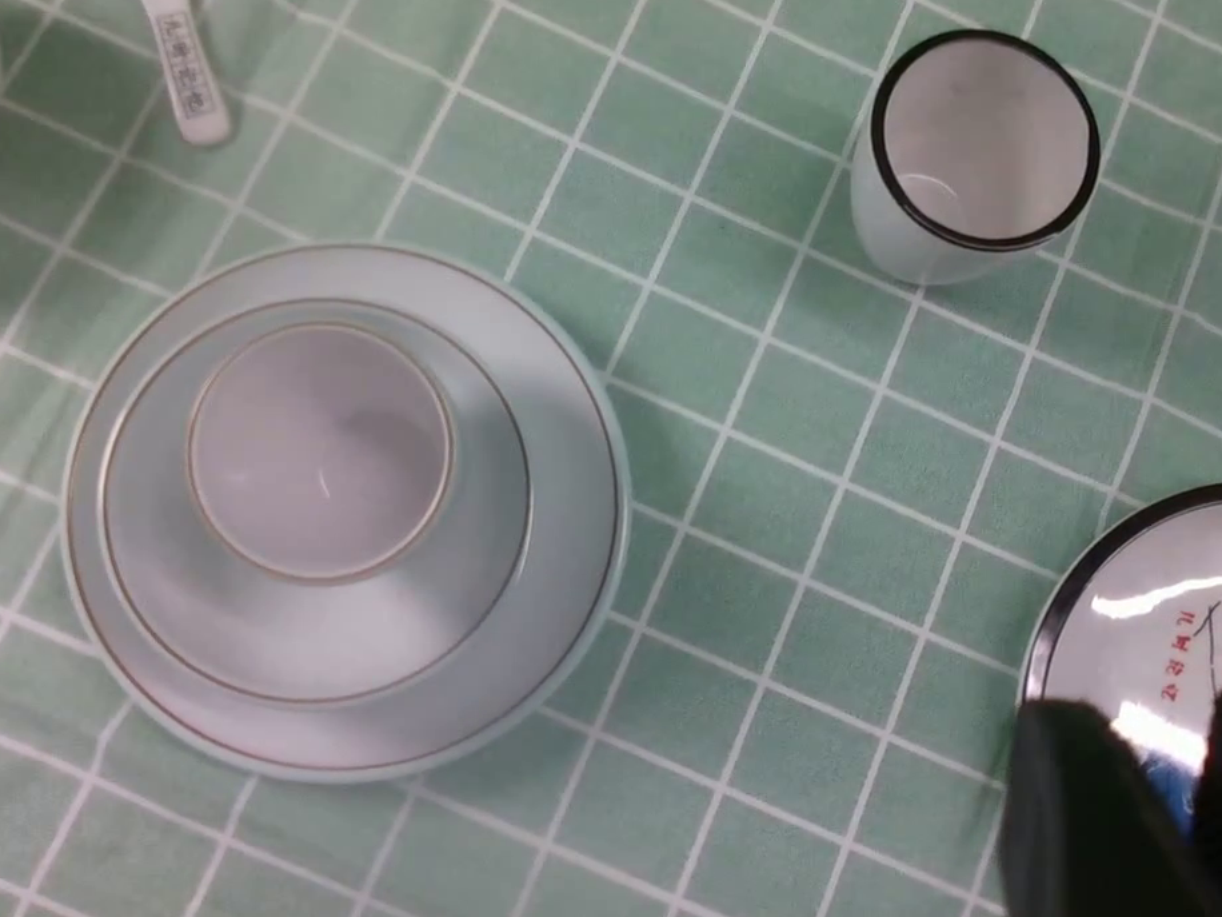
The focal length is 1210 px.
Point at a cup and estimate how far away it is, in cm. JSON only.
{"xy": [979, 142], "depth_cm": 43.6}
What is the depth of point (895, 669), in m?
0.44
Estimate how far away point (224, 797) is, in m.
0.40
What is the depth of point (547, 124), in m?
0.46
